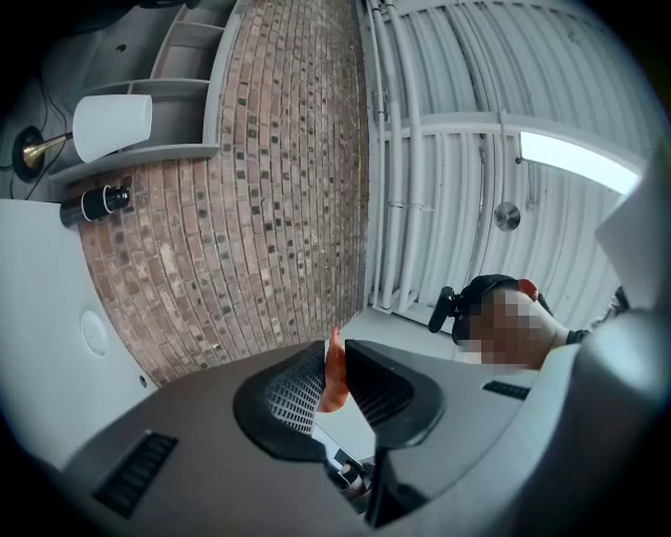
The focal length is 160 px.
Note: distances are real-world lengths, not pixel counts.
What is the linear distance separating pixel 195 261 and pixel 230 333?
1.295 ft

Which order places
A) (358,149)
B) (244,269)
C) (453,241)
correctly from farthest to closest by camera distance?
(453,241), (358,149), (244,269)

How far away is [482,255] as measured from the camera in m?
1.119

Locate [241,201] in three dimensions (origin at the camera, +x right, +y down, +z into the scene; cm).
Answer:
(-40.5, -28.2, 60.6)

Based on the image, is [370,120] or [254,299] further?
[370,120]

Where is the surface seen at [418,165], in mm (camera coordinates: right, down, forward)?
(627, -758, 985)

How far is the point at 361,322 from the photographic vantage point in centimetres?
161.1

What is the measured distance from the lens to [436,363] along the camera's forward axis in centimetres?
6.6

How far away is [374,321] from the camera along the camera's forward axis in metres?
1.633

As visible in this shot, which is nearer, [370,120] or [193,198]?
[193,198]

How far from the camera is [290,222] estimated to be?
2.707 feet

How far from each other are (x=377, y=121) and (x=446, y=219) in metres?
1.133

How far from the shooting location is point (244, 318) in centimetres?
73.5

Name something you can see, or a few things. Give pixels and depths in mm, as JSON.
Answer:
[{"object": "shrimp", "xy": [332, 380], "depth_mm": 103}]

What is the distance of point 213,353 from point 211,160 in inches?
34.75

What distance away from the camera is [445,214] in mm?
1266

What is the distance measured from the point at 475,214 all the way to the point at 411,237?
26.81 inches

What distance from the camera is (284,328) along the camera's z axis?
3.128 ft
